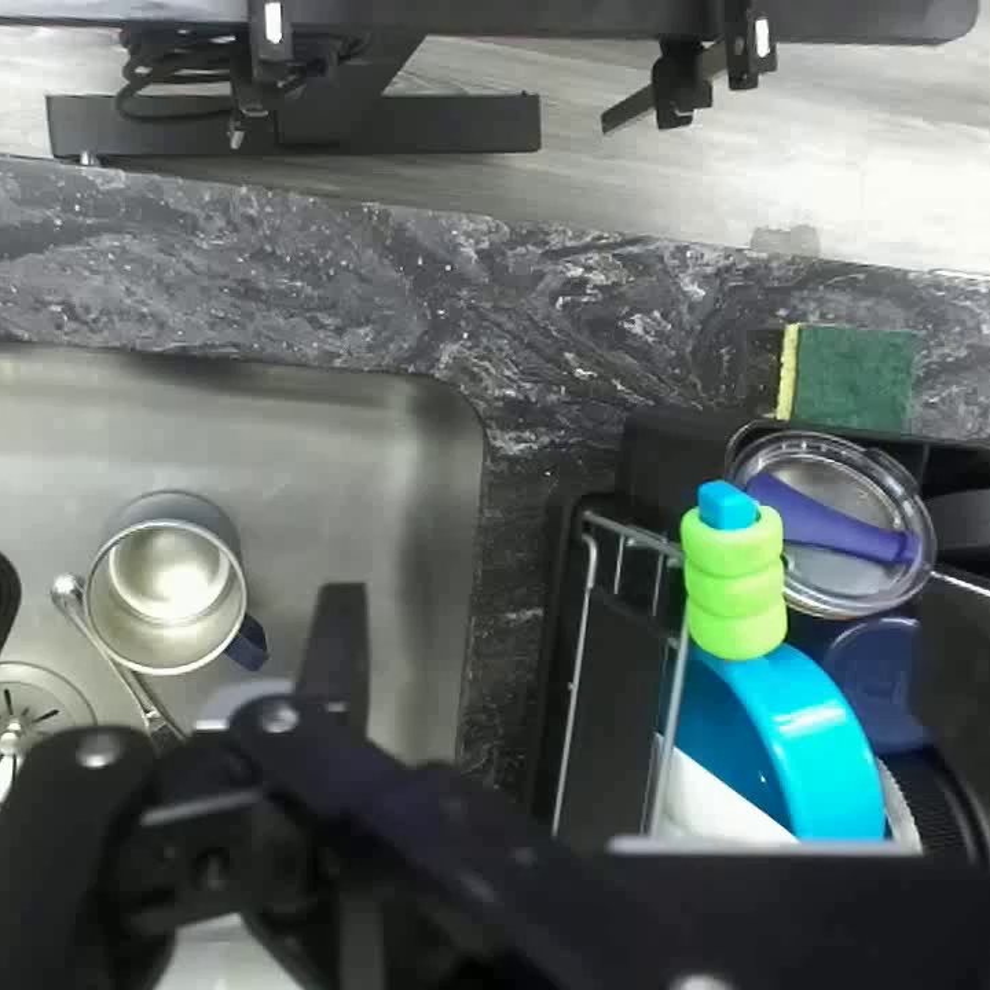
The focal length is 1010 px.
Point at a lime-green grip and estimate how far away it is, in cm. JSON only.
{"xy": [733, 578], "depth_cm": 37.1}
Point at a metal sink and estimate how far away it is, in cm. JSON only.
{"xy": [351, 454], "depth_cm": 67.4}
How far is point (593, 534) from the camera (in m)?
0.507
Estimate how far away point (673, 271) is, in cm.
55.0
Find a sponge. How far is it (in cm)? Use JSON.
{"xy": [857, 374], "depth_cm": 56.9}
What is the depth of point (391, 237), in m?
0.509
